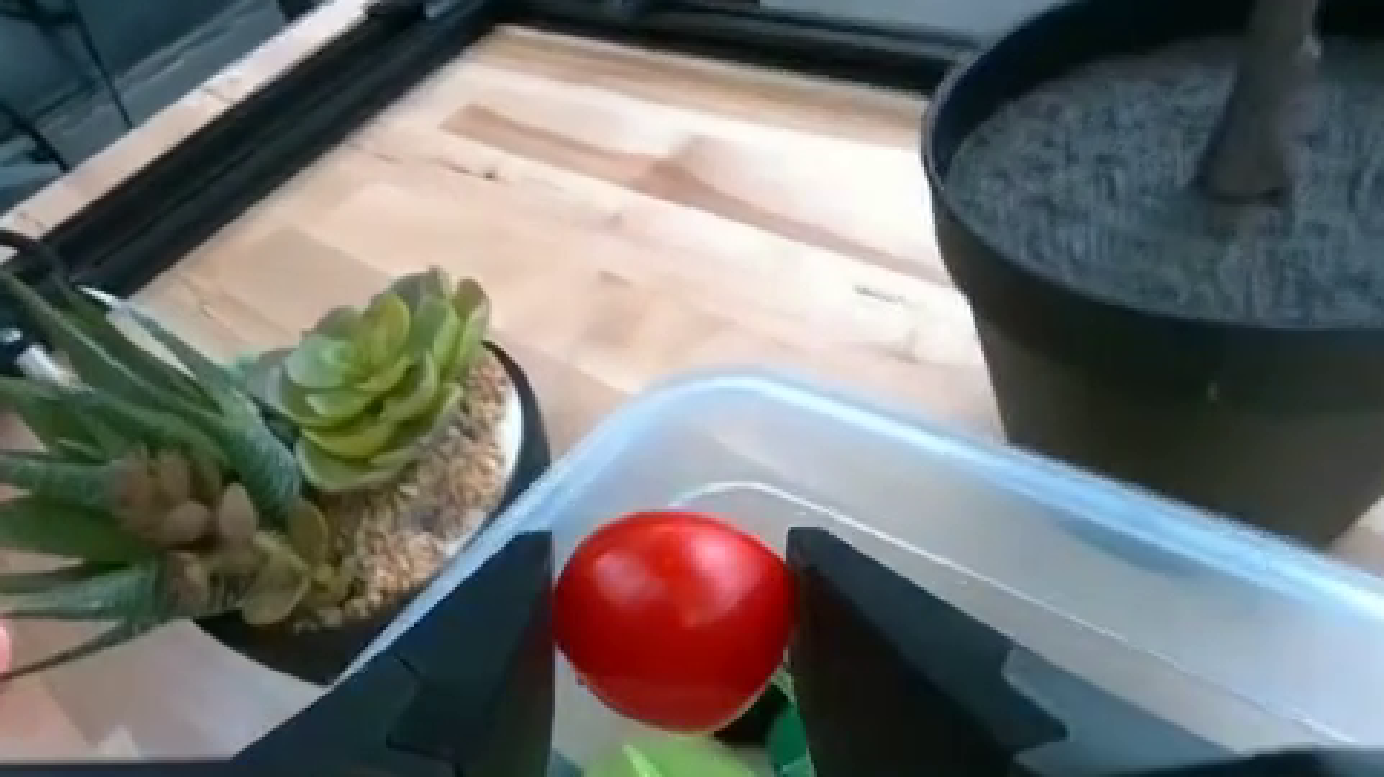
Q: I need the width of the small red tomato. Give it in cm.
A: 2.5cm.
